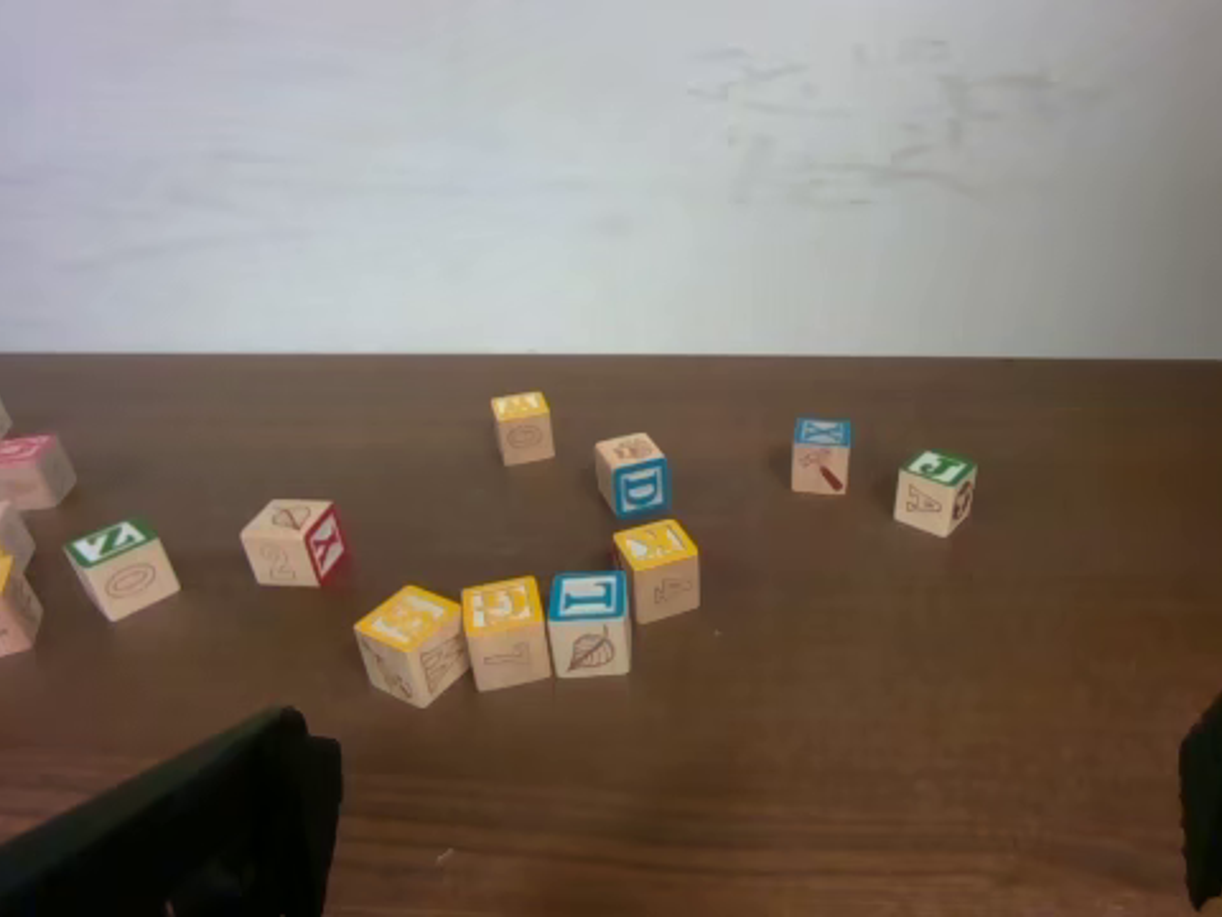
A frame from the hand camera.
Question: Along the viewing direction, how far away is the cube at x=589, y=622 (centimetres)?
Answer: 32 cm.

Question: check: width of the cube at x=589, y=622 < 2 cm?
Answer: No.

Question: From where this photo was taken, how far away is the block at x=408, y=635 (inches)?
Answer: 12 in.

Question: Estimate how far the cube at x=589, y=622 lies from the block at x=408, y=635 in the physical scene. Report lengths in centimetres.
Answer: 7 cm.

